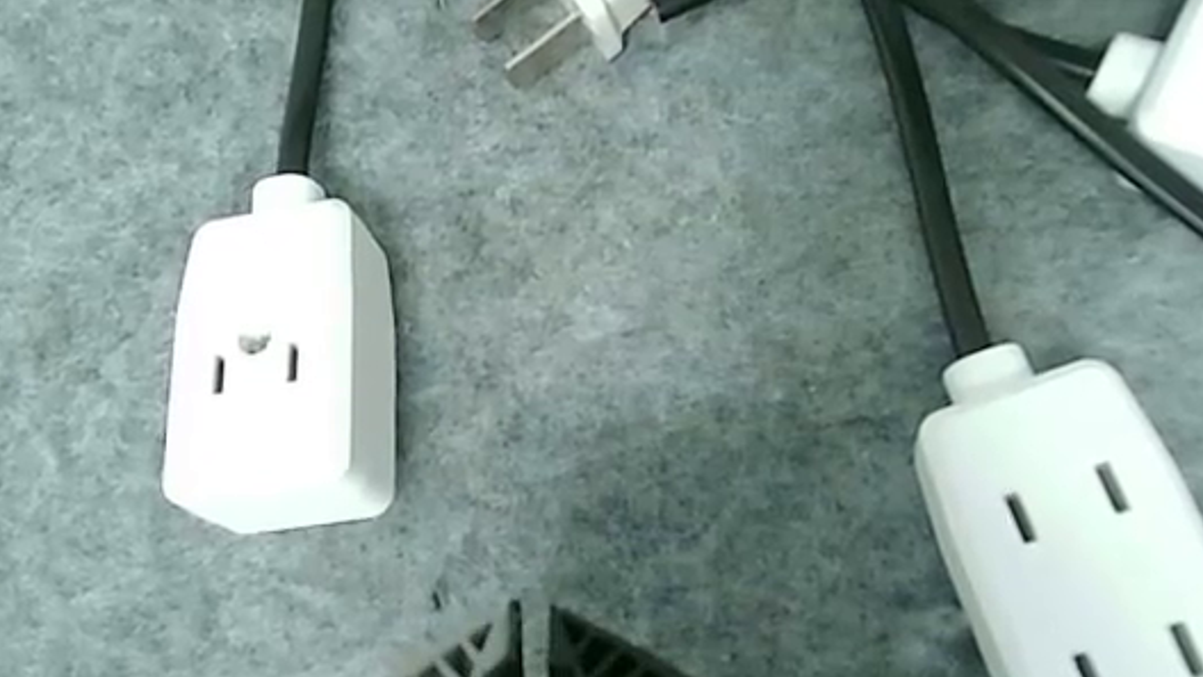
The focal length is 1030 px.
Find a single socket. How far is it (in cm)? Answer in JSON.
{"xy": [279, 368], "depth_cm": 15.3}
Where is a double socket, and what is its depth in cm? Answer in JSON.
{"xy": [1085, 550], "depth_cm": 13.0}
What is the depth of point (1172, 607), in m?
0.13
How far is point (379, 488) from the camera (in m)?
0.16
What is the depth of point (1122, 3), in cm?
16.3
